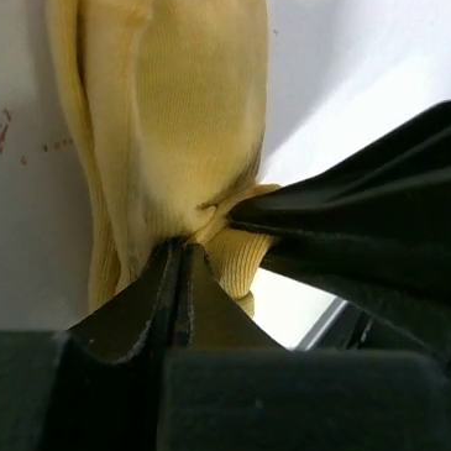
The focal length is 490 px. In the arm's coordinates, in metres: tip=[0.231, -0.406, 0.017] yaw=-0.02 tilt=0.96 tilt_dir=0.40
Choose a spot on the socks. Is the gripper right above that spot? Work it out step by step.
Socks: pixel (171, 80)
Spot straight below the gripper: (185, 252)
Error right in the image ≈ -0.004 m
Error up in the image ≈ 0.055 m
Image right, in the arm's axes = (cos(yaw), sin(yaw)) = (cos(-0.02), sin(-0.02)) = (1.000, -0.020)
Image up, in the arm's axes = (-sin(yaw), cos(yaw)) = (0.020, 1.000)
Move = error right * image right + error up * image up = -0.004 * (1.000, -0.020) + 0.055 * (0.020, 1.000) = (-0.003, 0.055) m
Goal = tip + move = (0.231, -0.406) + (-0.003, 0.055) = (0.228, -0.351) m
Length of the move = sqrt((-0.003)^2 + 0.055^2) = 0.055 m
Lined up (within 0.02 m)? 0.055 >= 0.02, so no
